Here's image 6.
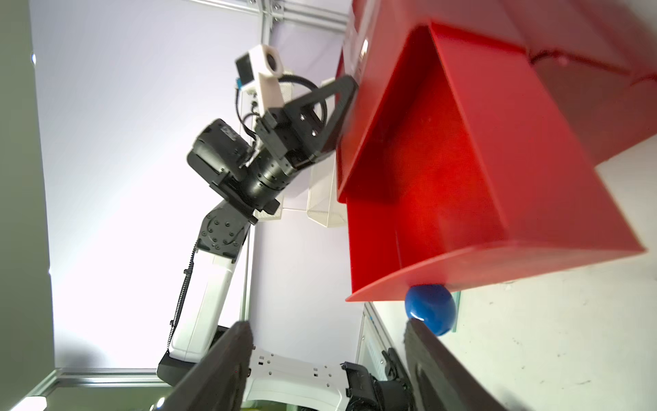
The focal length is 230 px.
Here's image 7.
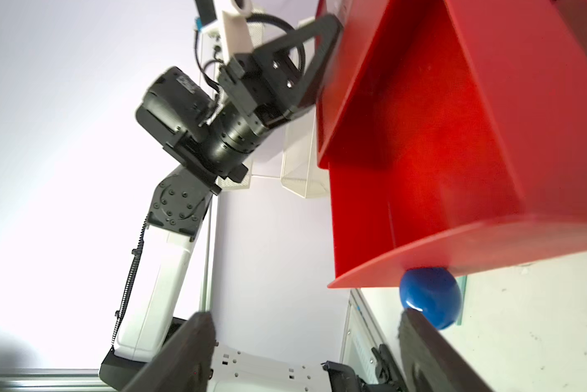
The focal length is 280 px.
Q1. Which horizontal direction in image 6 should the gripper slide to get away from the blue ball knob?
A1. left

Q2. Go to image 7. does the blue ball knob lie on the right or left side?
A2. right

